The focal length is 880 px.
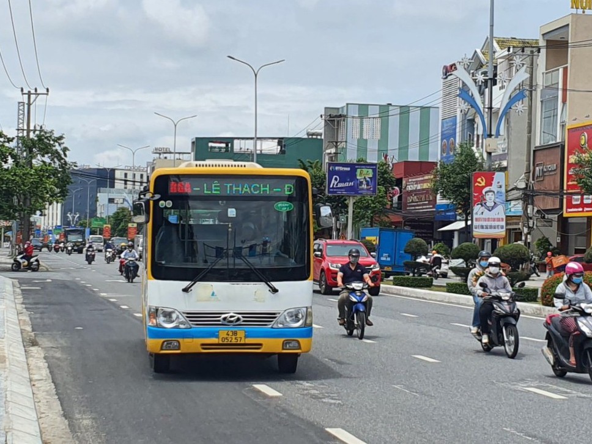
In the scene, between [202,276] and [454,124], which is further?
[454,124]

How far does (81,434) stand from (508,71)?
50.1m

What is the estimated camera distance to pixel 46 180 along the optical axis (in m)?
47.3

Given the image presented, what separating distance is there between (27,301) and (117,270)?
26026 mm

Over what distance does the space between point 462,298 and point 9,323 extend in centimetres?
1496

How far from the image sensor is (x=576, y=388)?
11.2 m

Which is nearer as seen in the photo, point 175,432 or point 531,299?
point 175,432

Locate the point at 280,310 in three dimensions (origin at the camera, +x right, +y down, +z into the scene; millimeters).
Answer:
(-197, 1116, 11158)

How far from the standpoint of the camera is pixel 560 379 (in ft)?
39.4

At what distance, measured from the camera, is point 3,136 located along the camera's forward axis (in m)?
50.5

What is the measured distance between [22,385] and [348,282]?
24.0 feet

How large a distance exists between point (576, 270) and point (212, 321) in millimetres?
4922

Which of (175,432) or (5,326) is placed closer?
(175,432)

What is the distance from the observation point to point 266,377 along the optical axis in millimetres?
11635

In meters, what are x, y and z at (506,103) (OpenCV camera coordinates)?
(7.59, -4.28, 31.88)

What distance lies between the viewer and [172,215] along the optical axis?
445 inches

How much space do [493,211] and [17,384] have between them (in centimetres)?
2204

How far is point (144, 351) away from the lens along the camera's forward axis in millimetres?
14194

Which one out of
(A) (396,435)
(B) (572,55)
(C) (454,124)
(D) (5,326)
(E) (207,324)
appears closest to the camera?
(A) (396,435)

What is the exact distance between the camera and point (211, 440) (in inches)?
310

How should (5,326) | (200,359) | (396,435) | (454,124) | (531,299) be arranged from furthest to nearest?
1. (454,124)
2. (531,299)
3. (5,326)
4. (200,359)
5. (396,435)

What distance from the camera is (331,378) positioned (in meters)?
11.7

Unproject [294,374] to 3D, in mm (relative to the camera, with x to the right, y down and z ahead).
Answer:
(-21, 2056, 11899)
